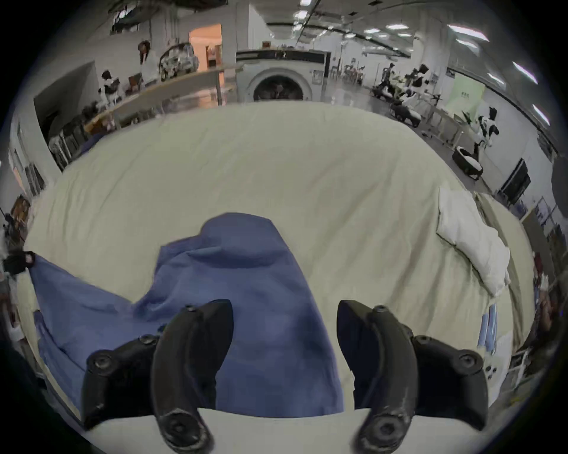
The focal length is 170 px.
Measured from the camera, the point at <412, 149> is 402 mm away.
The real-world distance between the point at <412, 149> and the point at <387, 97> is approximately 6191 mm.
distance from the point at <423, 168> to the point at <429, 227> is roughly 233 mm
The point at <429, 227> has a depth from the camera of 227 mm.
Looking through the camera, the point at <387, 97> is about 3833 mm away.
